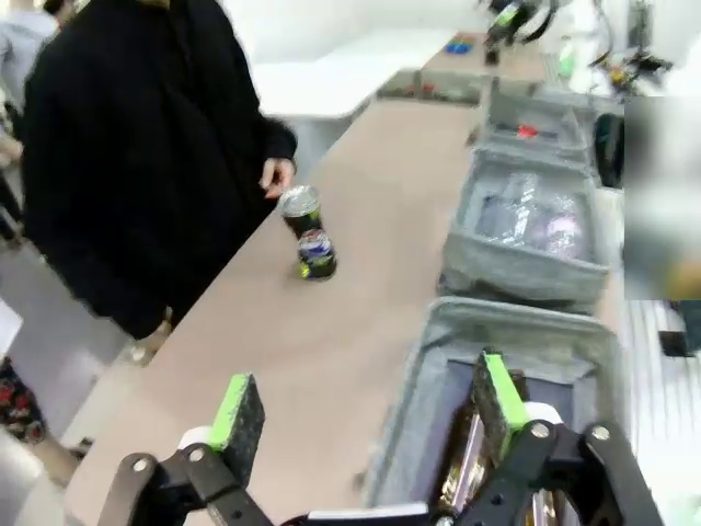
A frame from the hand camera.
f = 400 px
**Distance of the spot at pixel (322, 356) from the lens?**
48 cm

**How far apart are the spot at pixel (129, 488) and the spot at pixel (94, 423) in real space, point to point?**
173 cm

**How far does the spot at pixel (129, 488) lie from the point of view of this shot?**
8 cm

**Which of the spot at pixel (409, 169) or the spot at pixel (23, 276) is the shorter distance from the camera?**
the spot at pixel (409, 169)

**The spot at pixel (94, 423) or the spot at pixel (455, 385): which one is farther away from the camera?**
the spot at pixel (94, 423)

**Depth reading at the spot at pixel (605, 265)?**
44 cm

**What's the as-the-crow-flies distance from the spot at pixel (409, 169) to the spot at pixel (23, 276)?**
279 cm

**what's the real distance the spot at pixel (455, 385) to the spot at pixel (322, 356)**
16 cm

